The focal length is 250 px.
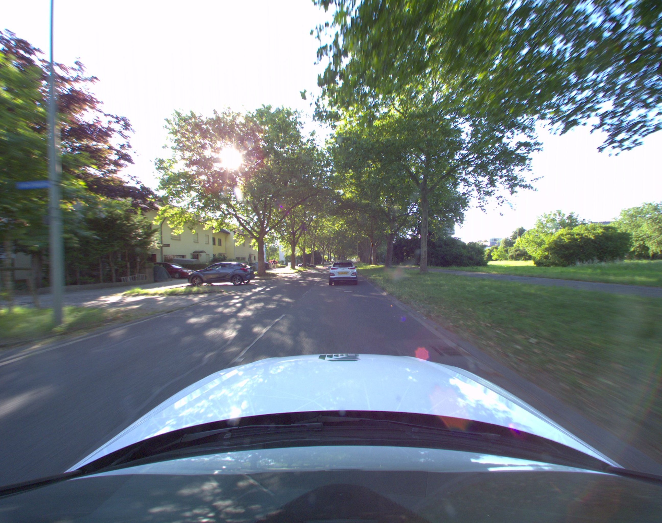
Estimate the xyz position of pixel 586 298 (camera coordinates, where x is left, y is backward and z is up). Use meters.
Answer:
(-6.45, -6.37, -0.98)

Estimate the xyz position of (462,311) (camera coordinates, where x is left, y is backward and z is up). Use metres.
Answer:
(-3.22, -6.28, -1.28)

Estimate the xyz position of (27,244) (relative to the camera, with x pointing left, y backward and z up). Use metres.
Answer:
(8.51, -6.85, 0.42)

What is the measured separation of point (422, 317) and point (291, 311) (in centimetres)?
379

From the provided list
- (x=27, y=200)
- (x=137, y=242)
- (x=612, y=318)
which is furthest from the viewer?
(x=137, y=242)

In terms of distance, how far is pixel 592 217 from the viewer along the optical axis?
189 ft

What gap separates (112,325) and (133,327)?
1.89 feet

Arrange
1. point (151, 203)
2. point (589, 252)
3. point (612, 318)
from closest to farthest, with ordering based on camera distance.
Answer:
point (612, 318)
point (151, 203)
point (589, 252)

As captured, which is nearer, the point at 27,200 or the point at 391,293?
the point at 27,200

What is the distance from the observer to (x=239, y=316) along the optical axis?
7.05m

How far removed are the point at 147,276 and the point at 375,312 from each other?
62.7 feet

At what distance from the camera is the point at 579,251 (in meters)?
33.7

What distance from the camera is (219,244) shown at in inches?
1658

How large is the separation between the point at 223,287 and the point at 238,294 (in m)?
4.18

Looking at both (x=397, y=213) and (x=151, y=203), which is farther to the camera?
(x=397, y=213)

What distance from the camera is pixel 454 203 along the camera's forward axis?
28353 mm

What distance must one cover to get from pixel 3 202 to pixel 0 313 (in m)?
2.60

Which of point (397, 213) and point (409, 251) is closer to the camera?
point (397, 213)

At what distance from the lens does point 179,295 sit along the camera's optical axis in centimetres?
1150

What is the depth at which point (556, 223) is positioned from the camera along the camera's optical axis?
2365 inches

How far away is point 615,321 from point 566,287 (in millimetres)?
4867

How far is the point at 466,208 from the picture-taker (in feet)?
91.6

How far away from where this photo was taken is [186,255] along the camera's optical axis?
3097 cm
